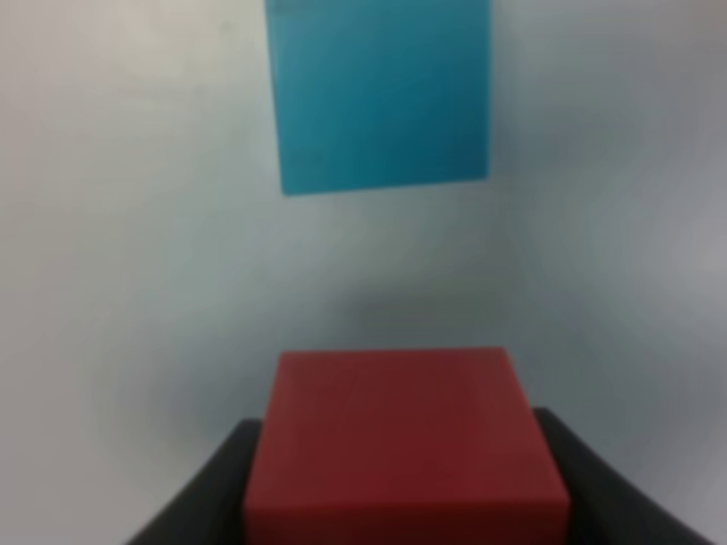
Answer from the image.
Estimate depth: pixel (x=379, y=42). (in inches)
about 5.0 inches
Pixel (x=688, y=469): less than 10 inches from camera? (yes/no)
yes
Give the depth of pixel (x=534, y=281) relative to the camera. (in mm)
about 186 millimetres
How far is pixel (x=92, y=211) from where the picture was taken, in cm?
about 17.0 centimetres
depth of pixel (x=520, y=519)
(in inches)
about 3.6 inches
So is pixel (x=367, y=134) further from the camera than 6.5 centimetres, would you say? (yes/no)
yes
